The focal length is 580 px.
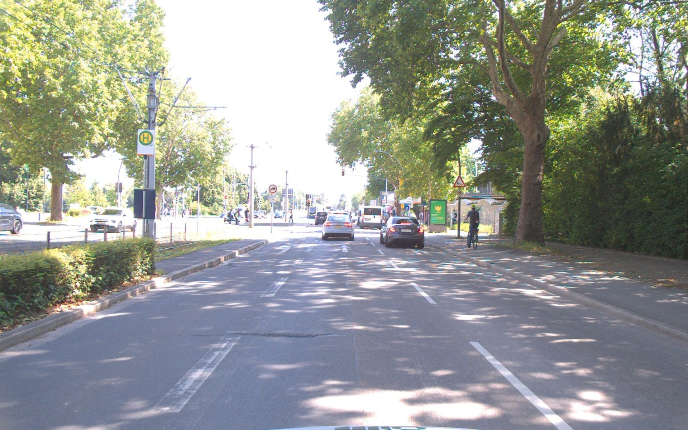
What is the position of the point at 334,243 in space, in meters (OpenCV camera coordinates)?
(-0.75, 1.53, 29.34)

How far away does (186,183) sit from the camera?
244ft

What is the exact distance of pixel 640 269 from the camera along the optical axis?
15.9m

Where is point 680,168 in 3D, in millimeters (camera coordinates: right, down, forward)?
(9734, -1211, 17030)

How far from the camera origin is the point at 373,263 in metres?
18.3

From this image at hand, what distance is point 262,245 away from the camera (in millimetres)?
28628

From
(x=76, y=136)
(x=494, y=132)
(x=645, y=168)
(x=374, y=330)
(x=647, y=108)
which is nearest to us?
(x=374, y=330)

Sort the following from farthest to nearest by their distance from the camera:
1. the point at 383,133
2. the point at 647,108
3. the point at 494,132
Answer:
the point at 383,133
the point at 494,132
the point at 647,108

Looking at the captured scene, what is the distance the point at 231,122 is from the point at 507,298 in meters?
70.0

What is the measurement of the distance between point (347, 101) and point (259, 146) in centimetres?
2047

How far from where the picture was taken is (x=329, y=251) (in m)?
23.9

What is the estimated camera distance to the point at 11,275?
7633 millimetres

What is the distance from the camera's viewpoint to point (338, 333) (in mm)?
7414

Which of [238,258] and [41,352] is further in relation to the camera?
[238,258]

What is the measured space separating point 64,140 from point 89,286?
36243 mm

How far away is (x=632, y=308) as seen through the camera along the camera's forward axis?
9.72 m

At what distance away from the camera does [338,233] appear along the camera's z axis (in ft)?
104

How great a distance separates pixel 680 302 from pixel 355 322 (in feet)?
20.1

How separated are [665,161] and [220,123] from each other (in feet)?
210

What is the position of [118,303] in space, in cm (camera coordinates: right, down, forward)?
(-404, 153, 1011)

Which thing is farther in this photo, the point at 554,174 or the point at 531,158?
the point at 554,174

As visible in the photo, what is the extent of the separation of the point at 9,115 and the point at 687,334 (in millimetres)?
48503
